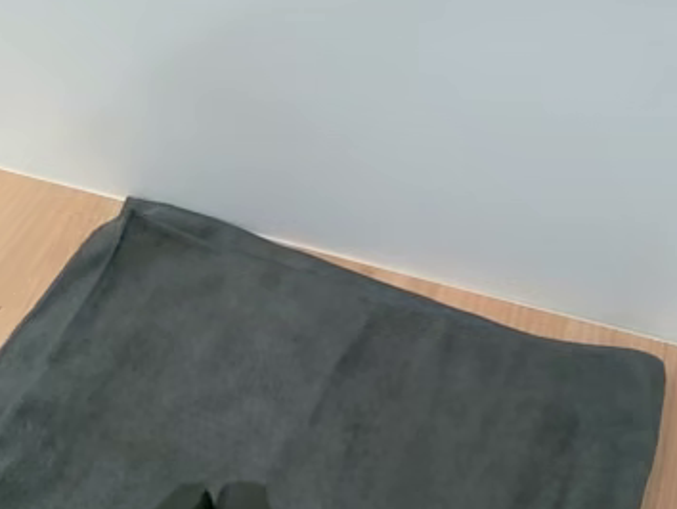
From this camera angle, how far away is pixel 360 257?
19.07 inches

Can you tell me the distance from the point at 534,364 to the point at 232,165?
213mm

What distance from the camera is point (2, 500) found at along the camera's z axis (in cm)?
39.2

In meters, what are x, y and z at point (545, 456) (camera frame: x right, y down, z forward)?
(0.109, 0.106, 0.386)

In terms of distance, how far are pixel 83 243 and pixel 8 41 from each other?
0.14m

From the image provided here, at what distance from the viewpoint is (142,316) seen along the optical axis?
1.507 ft

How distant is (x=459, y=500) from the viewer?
1.232 ft

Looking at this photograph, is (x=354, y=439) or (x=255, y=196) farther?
(x=255, y=196)

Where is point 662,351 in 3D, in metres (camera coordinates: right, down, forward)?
(0.181, 0.054, 0.419)

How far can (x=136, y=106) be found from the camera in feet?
1.45

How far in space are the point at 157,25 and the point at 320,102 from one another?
0.09 meters

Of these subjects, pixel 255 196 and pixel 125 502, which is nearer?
pixel 125 502

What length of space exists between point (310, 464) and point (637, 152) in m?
0.22

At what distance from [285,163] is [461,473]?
0.20 metres

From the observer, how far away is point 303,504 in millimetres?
380

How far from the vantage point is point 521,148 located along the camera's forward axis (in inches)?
14.20

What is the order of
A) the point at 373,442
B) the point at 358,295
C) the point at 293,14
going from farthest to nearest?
the point at 358,295 → the point at 373,442 → the point at 293,14

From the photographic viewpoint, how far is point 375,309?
451 mm

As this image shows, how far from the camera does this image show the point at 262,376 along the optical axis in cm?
42.8

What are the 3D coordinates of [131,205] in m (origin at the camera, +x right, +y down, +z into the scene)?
(-0.146, -0.034, 0.519)

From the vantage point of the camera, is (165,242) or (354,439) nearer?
(354,439)

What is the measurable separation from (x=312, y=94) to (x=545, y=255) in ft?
0.51

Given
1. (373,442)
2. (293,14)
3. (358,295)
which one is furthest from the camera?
(358,295)
